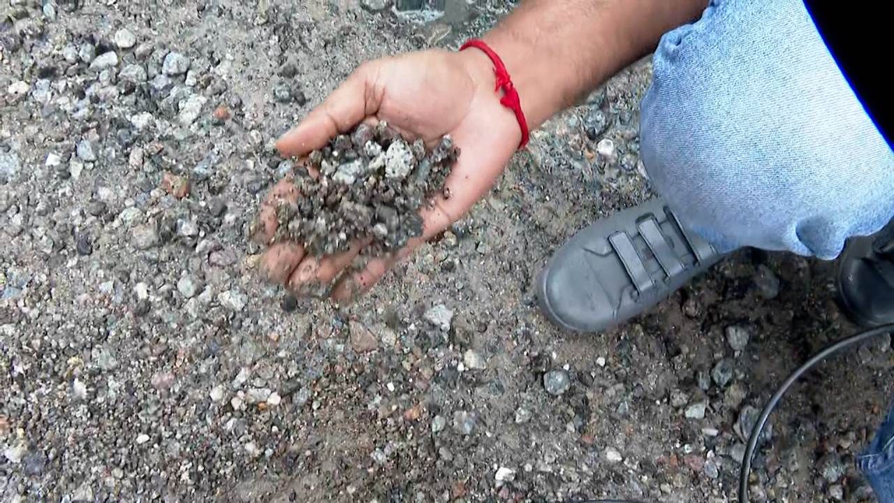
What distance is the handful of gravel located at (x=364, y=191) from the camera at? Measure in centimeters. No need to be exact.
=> 58 centimeters
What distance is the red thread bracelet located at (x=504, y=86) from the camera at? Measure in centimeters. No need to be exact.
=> 63 centimeters
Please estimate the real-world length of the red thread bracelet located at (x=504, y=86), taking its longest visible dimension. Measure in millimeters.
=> 64 millimeters
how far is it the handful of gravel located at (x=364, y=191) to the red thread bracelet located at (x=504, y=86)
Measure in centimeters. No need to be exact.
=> 11 centimeters
